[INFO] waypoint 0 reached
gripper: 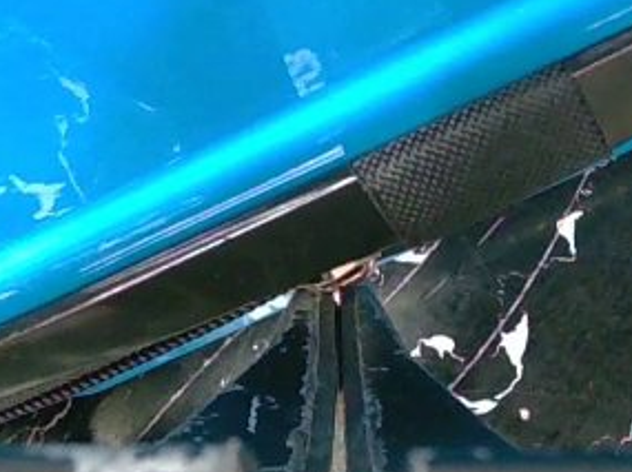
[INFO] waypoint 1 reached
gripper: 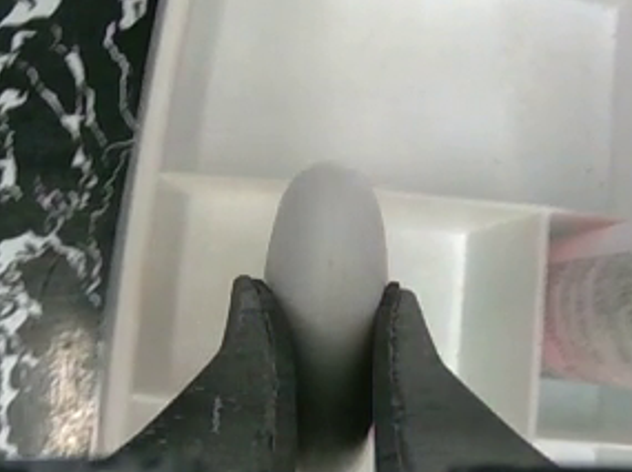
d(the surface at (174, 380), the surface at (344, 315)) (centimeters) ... 14
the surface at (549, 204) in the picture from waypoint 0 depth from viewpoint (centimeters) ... 24
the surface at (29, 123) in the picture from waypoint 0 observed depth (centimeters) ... 11
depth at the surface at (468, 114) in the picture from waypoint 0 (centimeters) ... 11
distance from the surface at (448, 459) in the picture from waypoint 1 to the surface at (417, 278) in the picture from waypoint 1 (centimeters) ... 20
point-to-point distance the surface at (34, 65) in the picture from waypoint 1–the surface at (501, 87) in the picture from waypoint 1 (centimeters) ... 28
